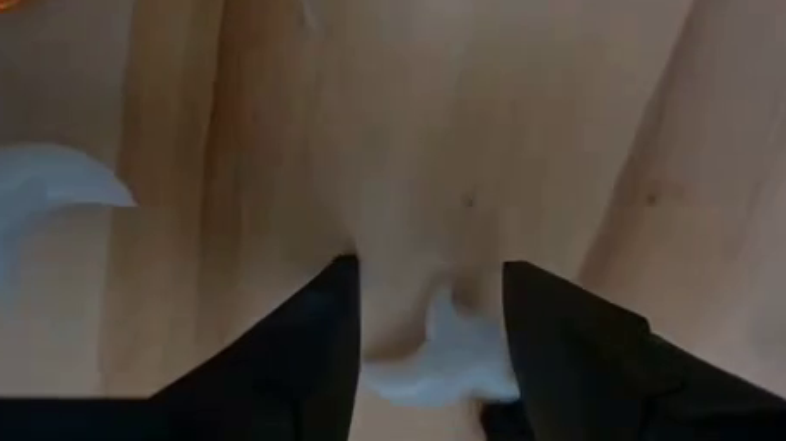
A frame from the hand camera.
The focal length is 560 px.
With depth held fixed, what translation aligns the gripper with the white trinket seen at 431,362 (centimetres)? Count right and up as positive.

(-0.2, -2.1)

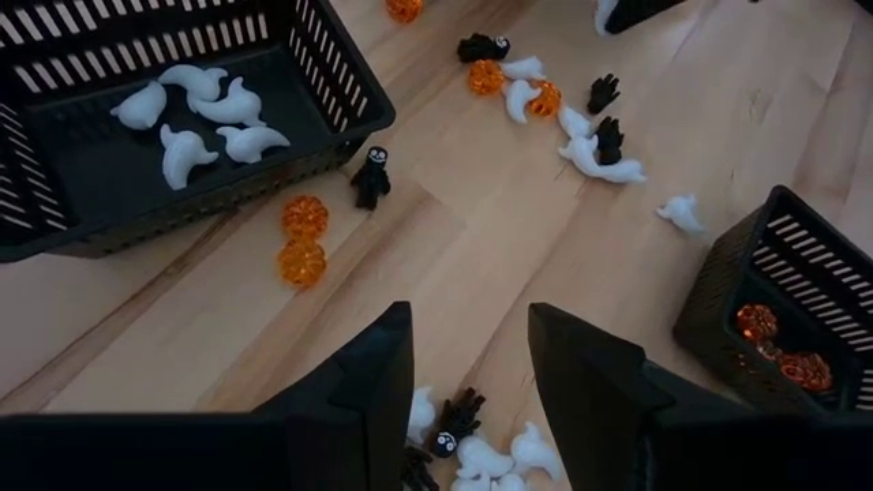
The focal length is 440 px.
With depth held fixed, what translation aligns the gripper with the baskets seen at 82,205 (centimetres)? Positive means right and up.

(-17.3, 0.7)

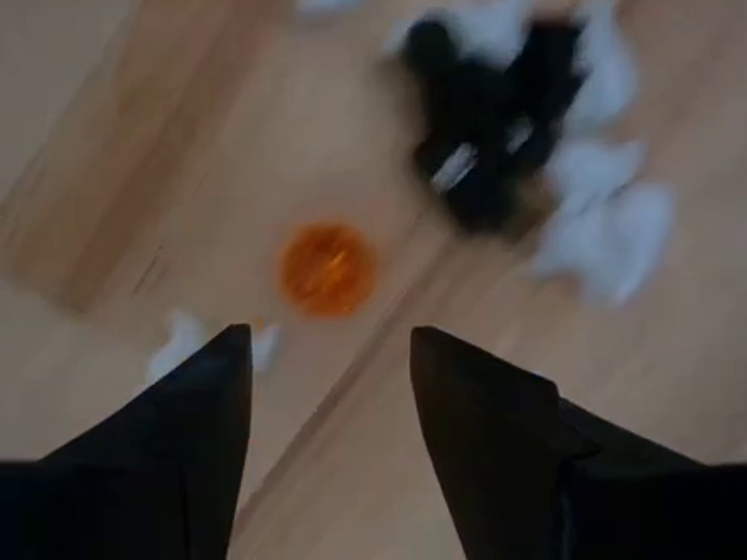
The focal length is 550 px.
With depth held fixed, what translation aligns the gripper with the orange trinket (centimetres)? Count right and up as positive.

(-0.2, 0.7)

